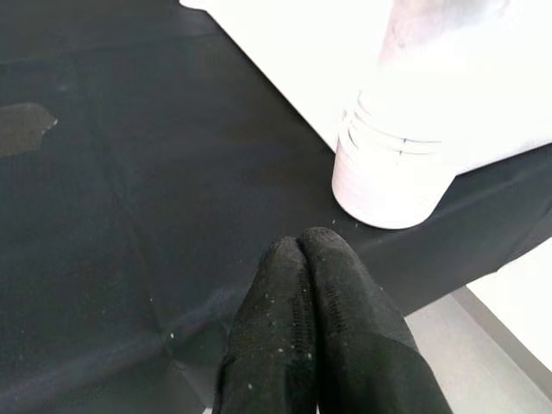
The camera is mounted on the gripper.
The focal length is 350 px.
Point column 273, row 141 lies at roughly 27 centimetres from the camera.
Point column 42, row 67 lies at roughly 33 centimetres from the camera.
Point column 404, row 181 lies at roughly 19 centimetres from the camera.
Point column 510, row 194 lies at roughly 26 centimetres from the camera.
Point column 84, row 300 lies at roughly 18 centimetres from the camera.
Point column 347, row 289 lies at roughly 7 centimetres from the camera.
